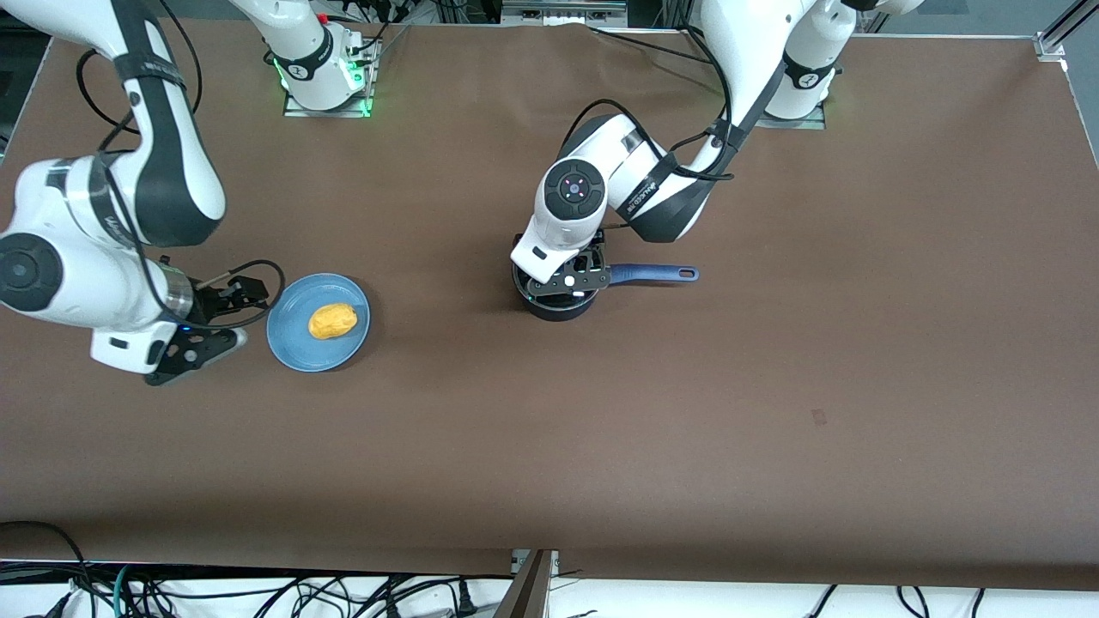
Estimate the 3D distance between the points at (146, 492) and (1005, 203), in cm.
178.3
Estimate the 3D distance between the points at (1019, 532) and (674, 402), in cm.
63.2
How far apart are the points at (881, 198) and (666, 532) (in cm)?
82.6
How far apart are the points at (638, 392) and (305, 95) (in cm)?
95.0
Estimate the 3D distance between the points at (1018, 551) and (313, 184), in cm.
150.4
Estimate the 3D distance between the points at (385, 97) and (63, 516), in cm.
101.6
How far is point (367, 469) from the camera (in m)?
1.010
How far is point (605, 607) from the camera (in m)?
0.947
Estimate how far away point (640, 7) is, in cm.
235.0
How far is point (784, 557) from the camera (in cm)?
96.1
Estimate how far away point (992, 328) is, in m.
1.100
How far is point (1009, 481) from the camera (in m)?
1.007
